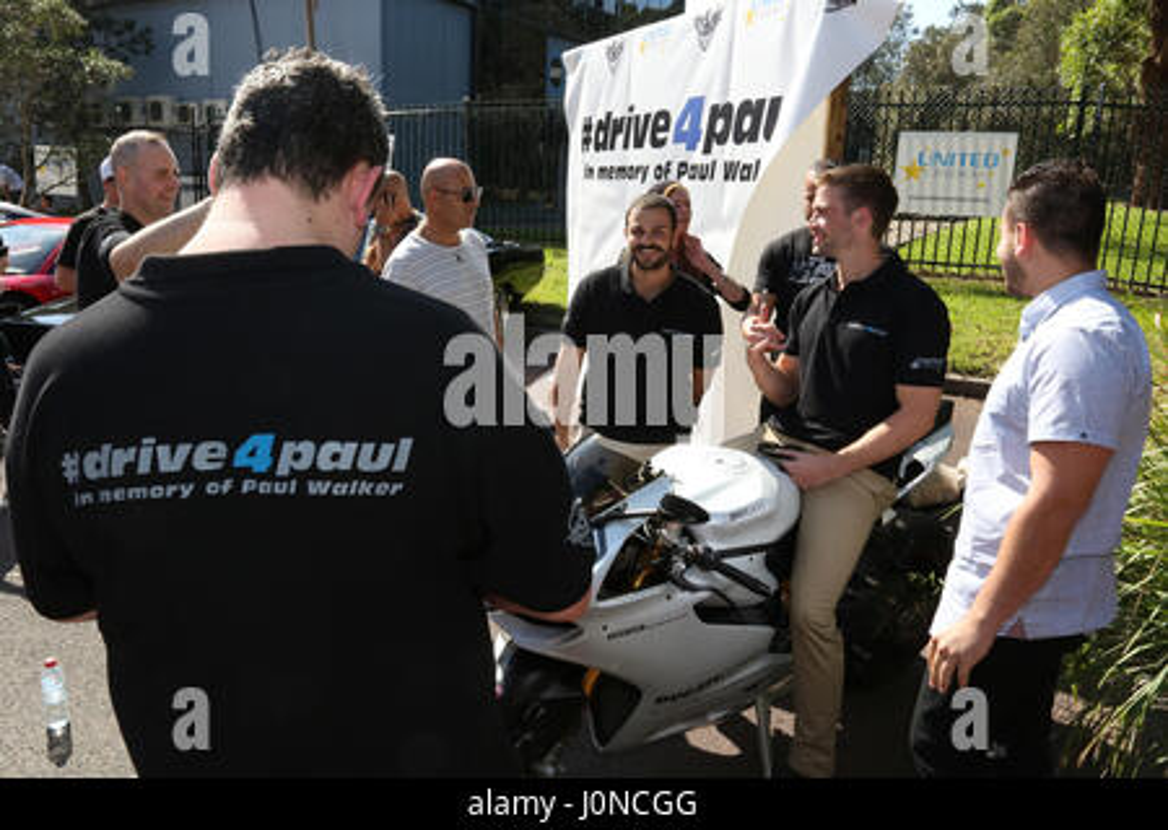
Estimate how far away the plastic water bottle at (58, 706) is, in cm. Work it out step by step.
Opposite edges: (51, 657), (62, 767)
Physical size ≈ 37.7 cm
Apparent size = √((62 - 51)² + (767 - 657)²) = 111 px
Focal length ≈ 900 px
Distance = focal length × physical size / apparent size = 900 × 37.7 / 111 = 305.7 cm
